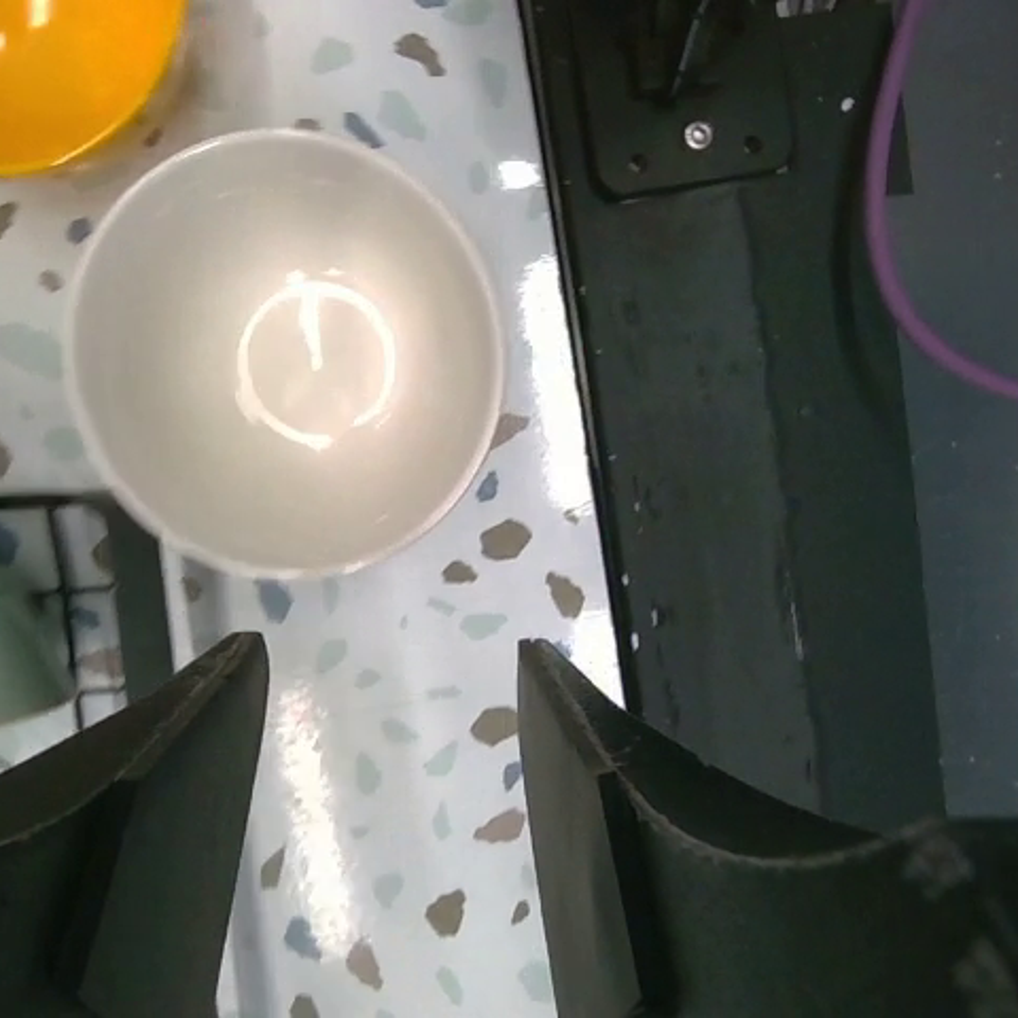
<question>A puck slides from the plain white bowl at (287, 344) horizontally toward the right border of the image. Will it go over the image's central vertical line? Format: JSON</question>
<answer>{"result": "yes"}</answer>
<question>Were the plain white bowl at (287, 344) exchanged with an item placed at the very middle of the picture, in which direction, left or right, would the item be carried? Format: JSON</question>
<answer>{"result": "left"}</answer>
